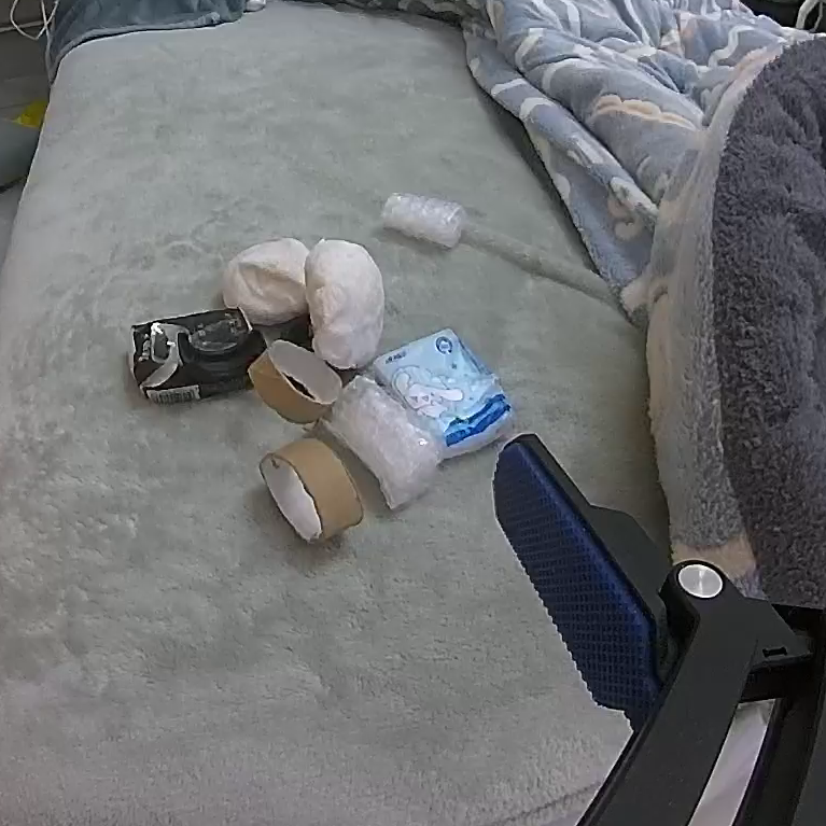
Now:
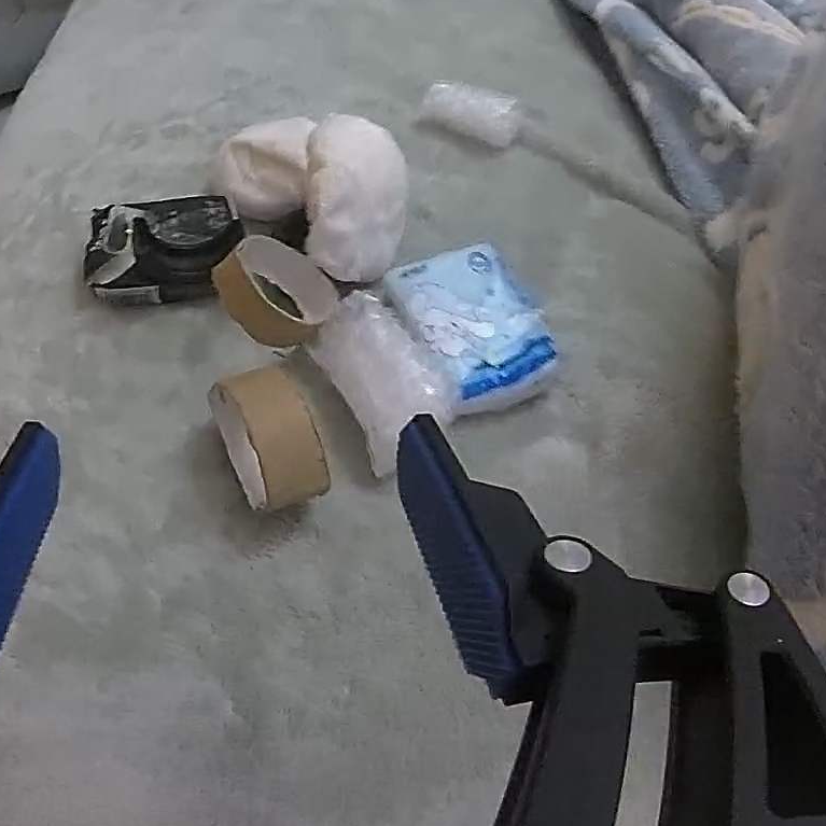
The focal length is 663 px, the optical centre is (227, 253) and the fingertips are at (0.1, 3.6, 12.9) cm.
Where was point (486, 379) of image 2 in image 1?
[460, 431]
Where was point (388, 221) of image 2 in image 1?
[373, 321]
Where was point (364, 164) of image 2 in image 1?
[354, 281]
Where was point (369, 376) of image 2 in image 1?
[378, 438]
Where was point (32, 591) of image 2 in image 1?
[148, 627]
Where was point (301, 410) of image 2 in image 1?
[337, 468]
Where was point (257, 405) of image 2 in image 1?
[307, 467]
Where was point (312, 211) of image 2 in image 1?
[317, 320]
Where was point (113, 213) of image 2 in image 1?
[154, 329]
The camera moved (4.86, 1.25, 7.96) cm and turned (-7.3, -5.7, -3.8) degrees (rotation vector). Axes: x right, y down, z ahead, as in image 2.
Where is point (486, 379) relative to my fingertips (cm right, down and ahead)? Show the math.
In image 1: (460, 431)
Lens distortion: too large to triangulate
Depth ≈ 23.6 cm
Right of the camera ≈ 9.9 cm
Down from the camera ≈ 4.8 cm
From the fingertips = (right, down, depth) - fingertips = (9.9, 4.8, 23.6) - (0.1, 3.6, 12.9) = (9.8, 1.2, 10.7) cm
Between the fingers? no
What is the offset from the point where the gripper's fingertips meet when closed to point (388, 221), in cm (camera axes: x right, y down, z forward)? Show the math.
In image 1: (373, 321)
Lens distortion: small
Without the rotation = (373, 321) rotated by (7.3, 5.7, 3.8) degrees = (441, 249)
Shift in x = 441 - 388 = 53 px
Pixels from centre = 441 - 227 = 214 px
Depth = (focal length × move right - pixels from centre × move ahead) / shift = (663 × 4.86 - 214 × 7.96) / 53 = (3222.18 - 1703.44) / 53 = 1518.74 / 53 = 28.7 cm
Right of the camera = (x - centre x) × depth / focal length = (388 - 227) × 28.7 / 663 = 7.0 cm
Down from the camera = (y - centre y) × depth / focal length = (221 - 253) × 28.7 / 663 = -1.4 cm
From the fingertips = (right, down, depth) - fingertips = (7.0, -1.4, 28.7) - (0.1, 3.6, 12.9) = (6.9, -5.0, 15.8) cm
Between the fingers? no
